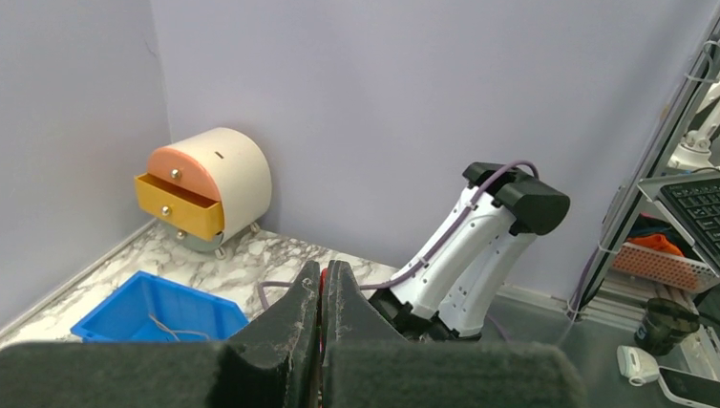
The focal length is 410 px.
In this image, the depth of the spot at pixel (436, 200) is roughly 0.920 m.
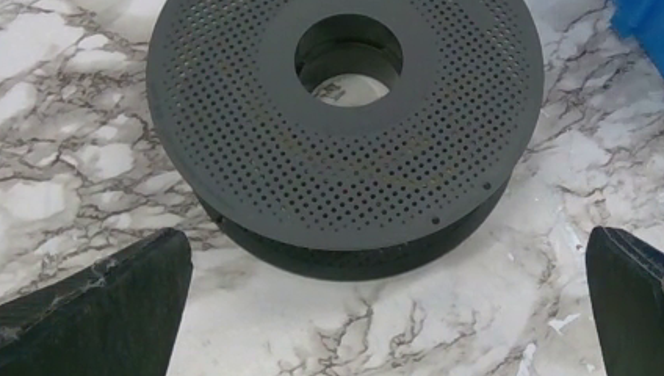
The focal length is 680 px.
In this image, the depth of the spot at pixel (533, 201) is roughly 0.379 m.
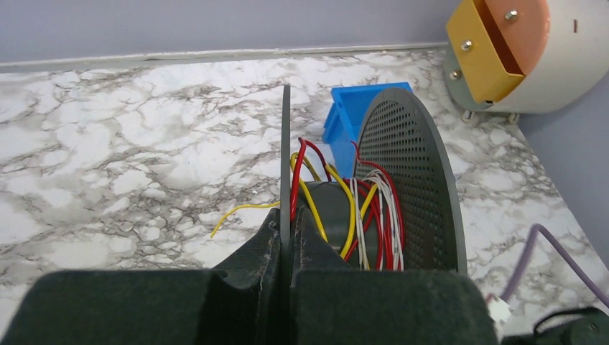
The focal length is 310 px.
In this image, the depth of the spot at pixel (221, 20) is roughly 0.604 m.
